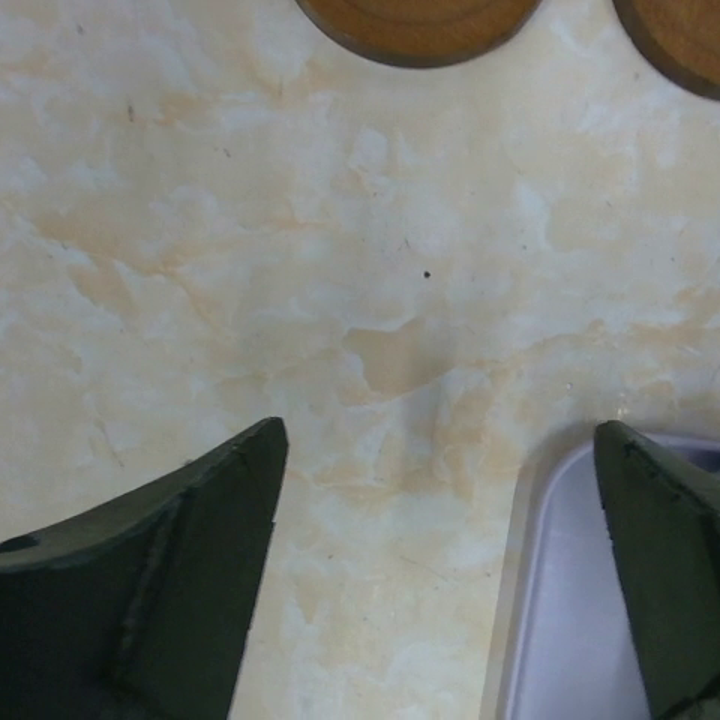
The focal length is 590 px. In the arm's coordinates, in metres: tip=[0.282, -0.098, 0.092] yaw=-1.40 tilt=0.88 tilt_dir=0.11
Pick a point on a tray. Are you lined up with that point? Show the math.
Tray: at (551, 629)
Going straight down, the gripper lands at: (430, 411)
Error right in the image ≈ 0.048 m
Error up in the image ≈ -0.087 m
Image right, in the arm's axes = (cos(yaw), sin(yaw)) = (cos(-1.40), sin(-1.40)) = (0.170, -0.985)
Image up, in the arm's axes = (-sin(yaw), cos(yaw)) = (0.985, 0.170)
Move = error right × image right + error up × image up = 0.048 × (0.170, -0.985) + (-0.087) × (0.985, 0.170) = (-0.078, -0.062) m
Goal = tip + move = (0.282, -0.098) + (-0.078, -0.062) = (0.204, -0.160) m
Length of the move = √((-0.078)² + (-0.062)²) = 0.100 m
Lined up (within 0.02 m)? 0.100 ≥ 0.02, so no
